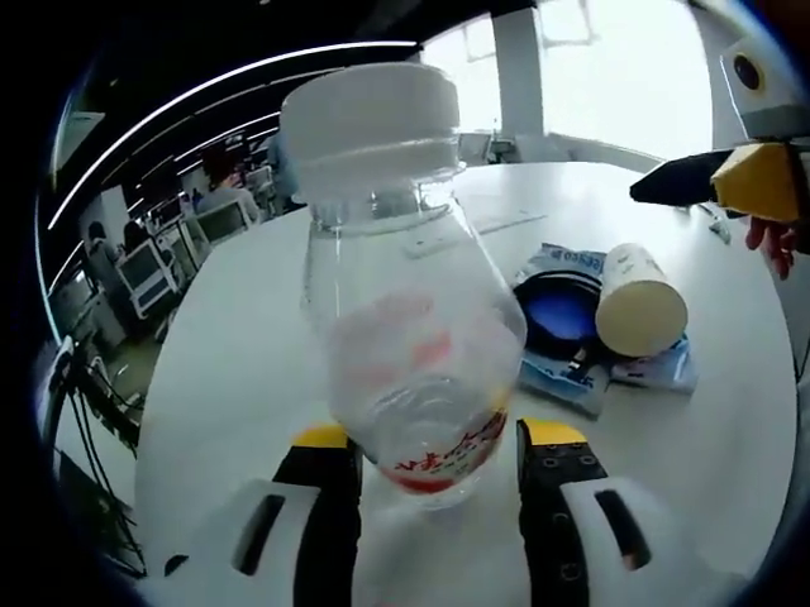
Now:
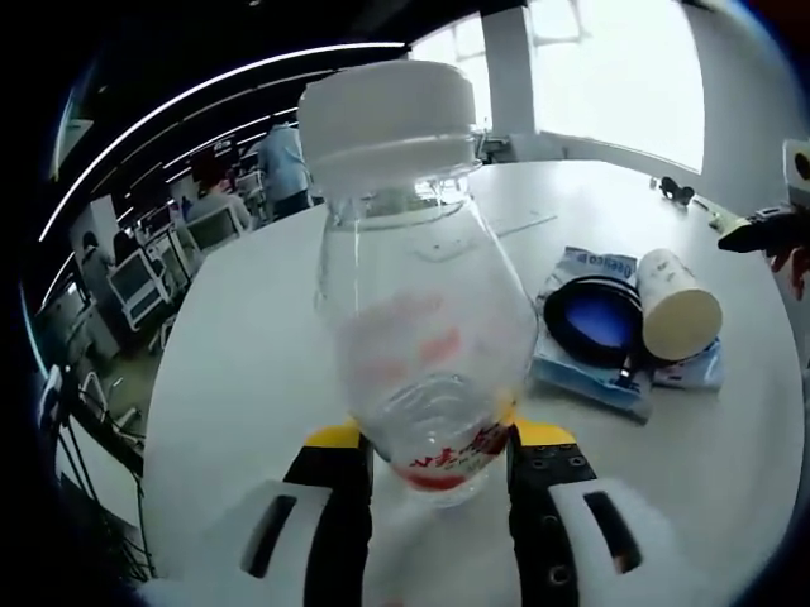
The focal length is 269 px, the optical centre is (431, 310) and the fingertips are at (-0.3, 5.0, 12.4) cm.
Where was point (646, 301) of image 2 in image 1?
[602, 294]
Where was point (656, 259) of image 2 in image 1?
[619, 253]
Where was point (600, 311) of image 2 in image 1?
[564, 306]
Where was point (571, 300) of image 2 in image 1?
[536, 293]
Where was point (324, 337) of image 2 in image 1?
[312, 338]
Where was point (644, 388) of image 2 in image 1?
[599, 383]
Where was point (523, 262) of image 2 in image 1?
[510, 263]
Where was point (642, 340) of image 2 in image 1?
[597, 334]
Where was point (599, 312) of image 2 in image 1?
[564, 307]
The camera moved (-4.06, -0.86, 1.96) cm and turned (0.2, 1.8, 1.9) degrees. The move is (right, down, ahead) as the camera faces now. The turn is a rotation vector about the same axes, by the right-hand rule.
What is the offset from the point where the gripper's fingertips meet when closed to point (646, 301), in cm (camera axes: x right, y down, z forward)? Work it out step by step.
In image 1: (602, 294)
Lens distortion: too large to triangulate
Depth by eye ≈ 15.2 cm
Right of the camera ≈ 16.0 cm
Down from the camera ≈ -0.7 cm
Offset = (right, down, depth) - fingertips = (16.0, -0.7, 15.2) - (-0.3, 5.0, 12.4) = (16.3, -5.7, 2.8) cm
Between the fingers? no
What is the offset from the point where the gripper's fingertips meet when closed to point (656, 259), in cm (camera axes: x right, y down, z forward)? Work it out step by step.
In image 1: (619, 253)
Lens distortion: too large to triangulate
Depth by eye ≈ 16.5 cm
Right of the camera ≈ 19.1 cm
Down from the camera ≈ -4.3 cm
Offset = (right, down, depth) - fingertips = (19.1, -4.3, 16.5) - (-0.3, 5.0, 12.4) = (19.4, -9.3, 4.1) cm
Between the fingers? no
